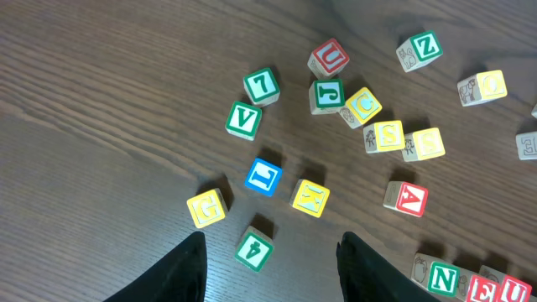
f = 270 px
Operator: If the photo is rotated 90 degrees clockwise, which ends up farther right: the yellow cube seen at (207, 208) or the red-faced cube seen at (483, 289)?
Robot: The yellow cube.
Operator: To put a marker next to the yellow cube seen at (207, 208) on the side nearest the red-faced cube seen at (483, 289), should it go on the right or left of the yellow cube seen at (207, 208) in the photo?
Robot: Right.
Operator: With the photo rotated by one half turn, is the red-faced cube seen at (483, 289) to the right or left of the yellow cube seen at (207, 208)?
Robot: Left.
